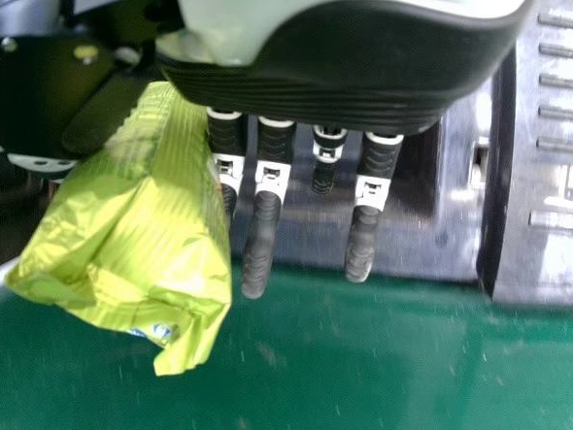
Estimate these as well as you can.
**How far does the camera sit from the spot at pixel (450, 266)?**
21.6 cm

**From the viewpoint of this shot, is the spot at pixel (415, 268) under 41 cm away?**
yes

**Is the spot at pixel (526, 77) set back farther from the camera than the spot at pixel (508, 309)?**
no

**What's the z-distance of the spot at pixel (554, 80) from the camera?**
14.8 cm

